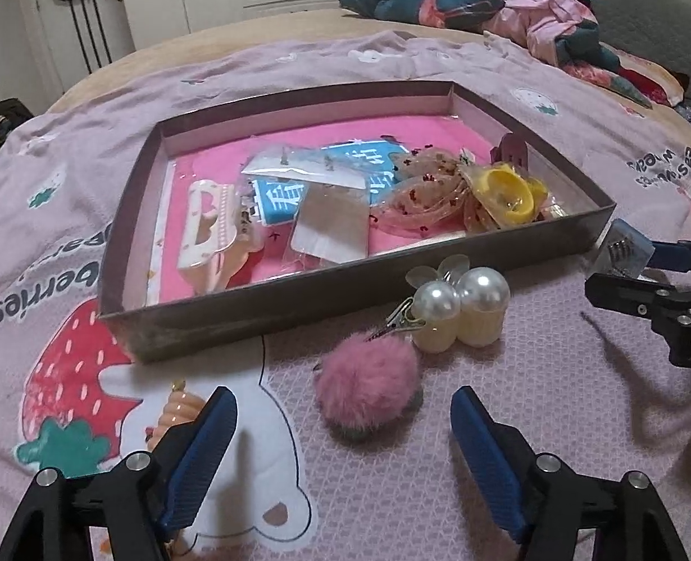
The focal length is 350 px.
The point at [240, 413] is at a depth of 13.0 cm.
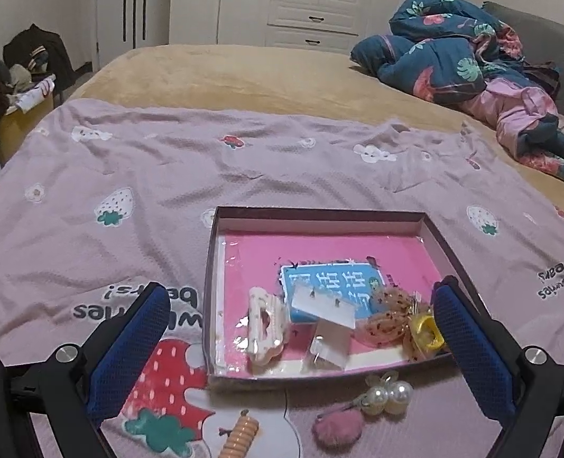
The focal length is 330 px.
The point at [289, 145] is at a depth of 60.5 cm.
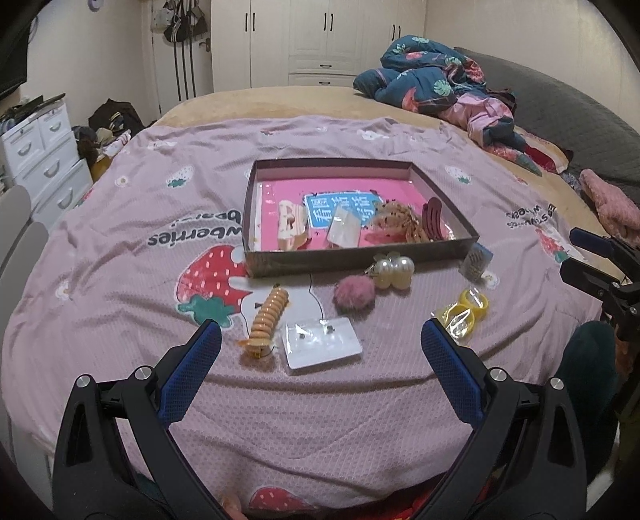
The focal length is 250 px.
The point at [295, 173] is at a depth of 41.7 cm.
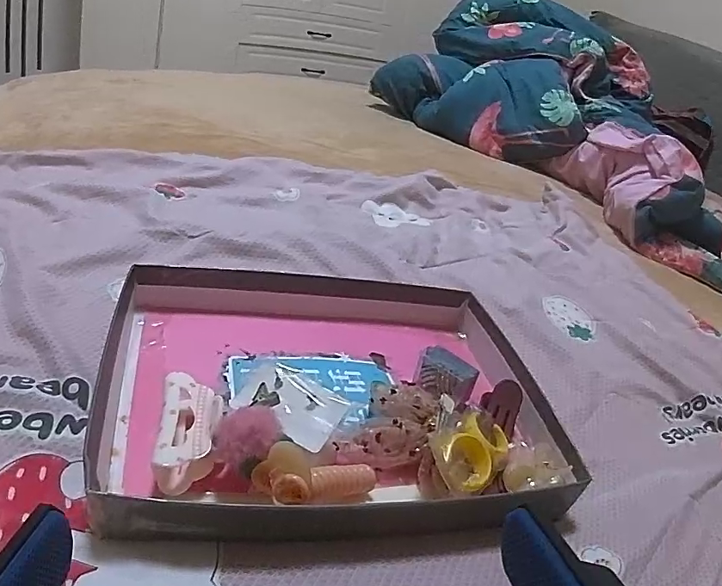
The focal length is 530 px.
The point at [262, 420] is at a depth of 26.9 cm.
